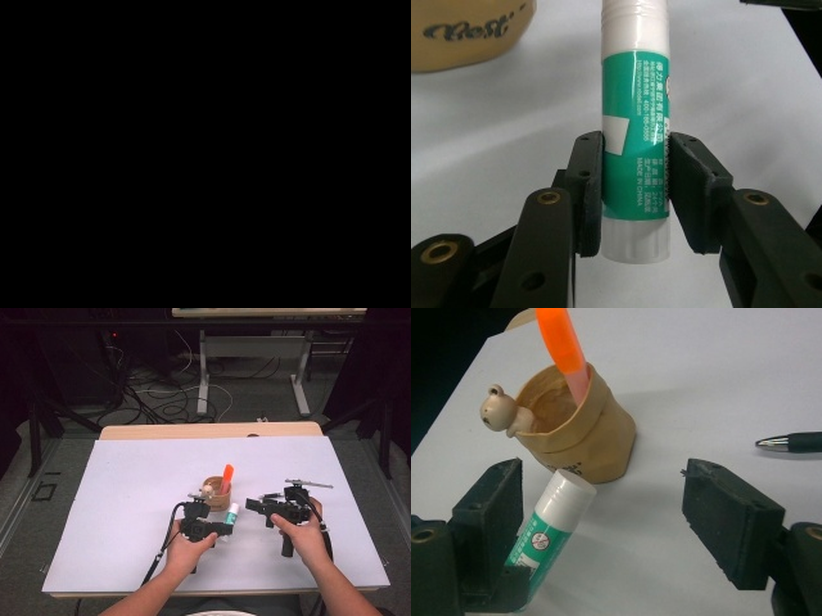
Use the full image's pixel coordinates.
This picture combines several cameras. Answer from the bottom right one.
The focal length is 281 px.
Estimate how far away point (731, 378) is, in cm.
20.9
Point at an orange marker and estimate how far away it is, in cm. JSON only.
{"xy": [565, 346], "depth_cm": 15.7}
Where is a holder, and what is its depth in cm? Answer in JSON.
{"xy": [584, 436], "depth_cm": 18.1}
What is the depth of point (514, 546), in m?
0.156
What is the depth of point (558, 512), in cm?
14.4
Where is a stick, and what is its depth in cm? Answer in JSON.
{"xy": [555, 525], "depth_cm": 14.5}
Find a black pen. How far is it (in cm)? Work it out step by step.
Position in the image: (809, 442)
Endpoints: (803, 431), (804, 452)
Apparent size = sqrt((804 - 803)^2 + (452 - 431)^2) = 21 px
Physical size ≈ 1.1 cm
Distance from the camera = focal length * physical size / apparent size = 281 * 1.1 / 21 = 14.7 cm
